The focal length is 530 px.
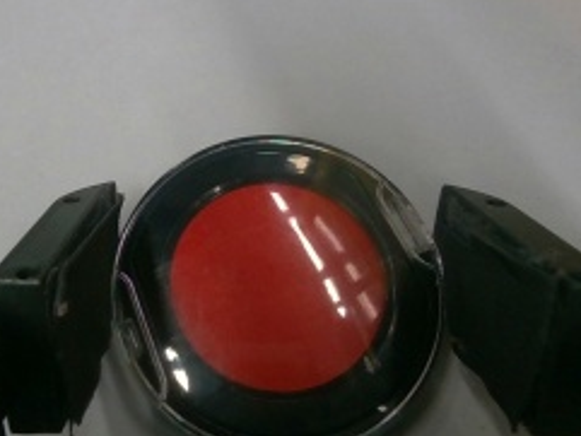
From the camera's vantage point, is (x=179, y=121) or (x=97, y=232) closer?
(x=97, y=232)

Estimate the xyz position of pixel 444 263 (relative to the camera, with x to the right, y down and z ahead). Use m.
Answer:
(0.025, 0.008, 0.092)

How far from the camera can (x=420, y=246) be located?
3.55 inches

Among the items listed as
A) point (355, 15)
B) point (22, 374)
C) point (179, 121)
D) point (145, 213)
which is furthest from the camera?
point (355, 15)

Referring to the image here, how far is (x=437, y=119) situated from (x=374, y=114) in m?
0.015

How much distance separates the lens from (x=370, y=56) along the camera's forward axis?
0.133m

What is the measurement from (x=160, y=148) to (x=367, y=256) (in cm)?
5.1

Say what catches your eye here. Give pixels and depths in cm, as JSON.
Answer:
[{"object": "round red disc", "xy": [273, 304], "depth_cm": 9.5}]

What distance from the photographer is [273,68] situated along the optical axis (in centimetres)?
12.8

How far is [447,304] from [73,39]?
0.106 m

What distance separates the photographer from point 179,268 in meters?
0.097

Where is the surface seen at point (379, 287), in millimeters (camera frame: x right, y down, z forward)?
(16, 13, 99)

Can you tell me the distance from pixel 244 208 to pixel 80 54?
62 millimetres

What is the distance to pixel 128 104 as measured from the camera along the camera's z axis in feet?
0.391

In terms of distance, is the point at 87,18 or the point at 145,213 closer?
the point at 145,213

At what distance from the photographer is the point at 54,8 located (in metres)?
0.130

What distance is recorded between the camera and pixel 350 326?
0.096 meters

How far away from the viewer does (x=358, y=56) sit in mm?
133
